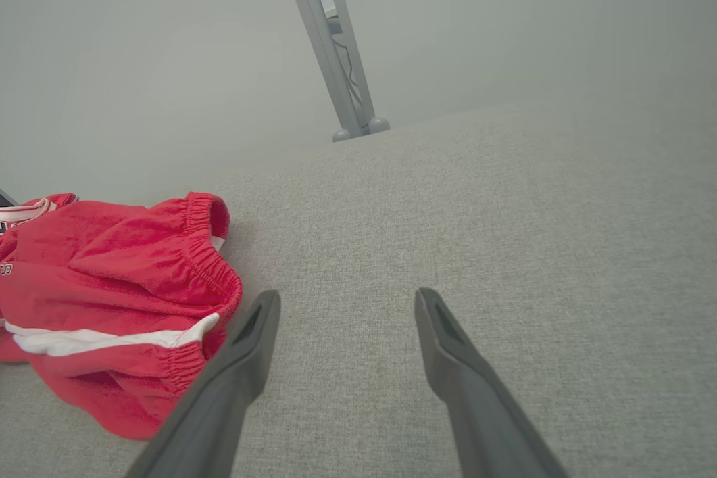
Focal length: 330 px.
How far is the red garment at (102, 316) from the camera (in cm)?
21.0
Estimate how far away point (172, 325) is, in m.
0.18
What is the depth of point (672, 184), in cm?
19.7
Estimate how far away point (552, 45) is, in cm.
52.0
